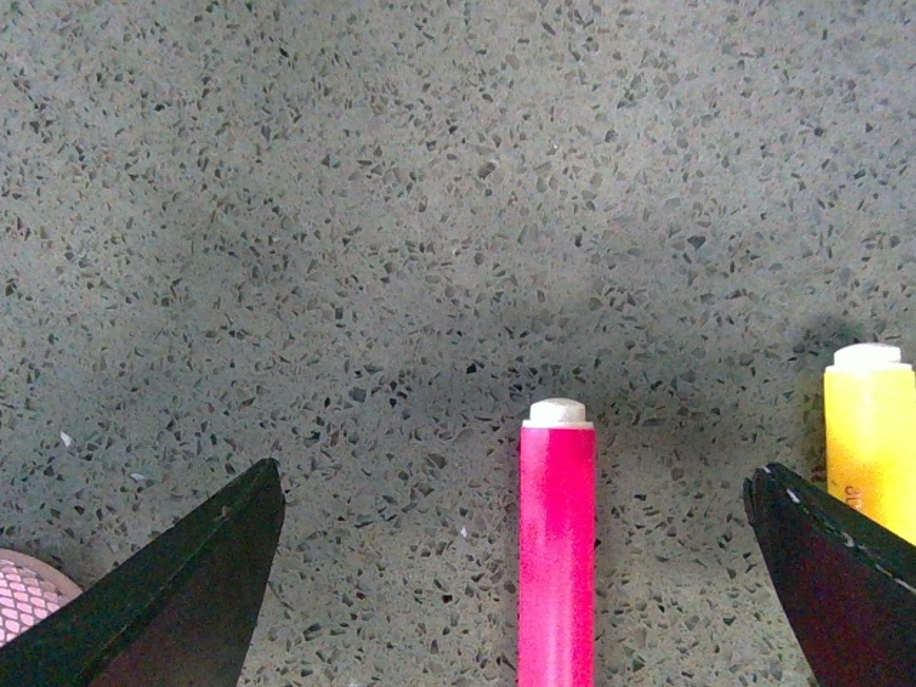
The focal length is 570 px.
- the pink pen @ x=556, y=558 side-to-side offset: Right 1.1 cm
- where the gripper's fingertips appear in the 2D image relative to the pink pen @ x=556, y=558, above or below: Above
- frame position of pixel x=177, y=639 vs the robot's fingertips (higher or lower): Lower
